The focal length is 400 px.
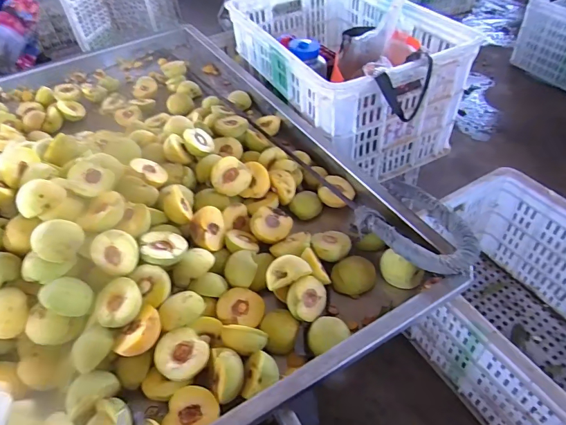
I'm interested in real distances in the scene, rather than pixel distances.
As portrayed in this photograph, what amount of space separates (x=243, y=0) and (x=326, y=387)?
38.13 inches

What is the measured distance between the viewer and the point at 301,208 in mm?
674

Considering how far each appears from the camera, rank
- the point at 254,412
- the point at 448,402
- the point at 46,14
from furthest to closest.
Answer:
1. the point at 46,14
2. the point at 448,402
3. the point at 254,412

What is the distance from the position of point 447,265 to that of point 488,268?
67.3cm

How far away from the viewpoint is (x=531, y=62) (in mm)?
1733

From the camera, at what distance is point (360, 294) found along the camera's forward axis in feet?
1.81

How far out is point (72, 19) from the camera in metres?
1.60

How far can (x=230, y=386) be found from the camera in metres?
0.44

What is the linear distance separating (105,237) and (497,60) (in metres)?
1.97

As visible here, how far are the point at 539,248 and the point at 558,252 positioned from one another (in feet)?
0.15

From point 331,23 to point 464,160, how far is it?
2.308 ft

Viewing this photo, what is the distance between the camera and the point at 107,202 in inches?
20.61

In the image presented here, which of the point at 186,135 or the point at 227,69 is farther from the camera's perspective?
the point at 227,69

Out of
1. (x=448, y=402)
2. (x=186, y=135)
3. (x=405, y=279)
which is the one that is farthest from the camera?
(x=448, y=402)

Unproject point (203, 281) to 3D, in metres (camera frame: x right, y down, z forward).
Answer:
(-0.107, 0.093, 0.535)

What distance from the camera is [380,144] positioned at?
2.708 feet

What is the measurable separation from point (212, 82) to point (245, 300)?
75.6cm

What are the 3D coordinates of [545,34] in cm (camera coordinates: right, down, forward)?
(109.0, -73.6, 164.1)

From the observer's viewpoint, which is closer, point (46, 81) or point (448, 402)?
point (448, 402)

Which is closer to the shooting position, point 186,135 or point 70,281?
point 70,281

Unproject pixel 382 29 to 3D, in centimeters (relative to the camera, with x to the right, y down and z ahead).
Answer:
(20.8, -38.0, 82.2)

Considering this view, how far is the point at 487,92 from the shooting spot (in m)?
1.68

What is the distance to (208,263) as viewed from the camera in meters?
0.54
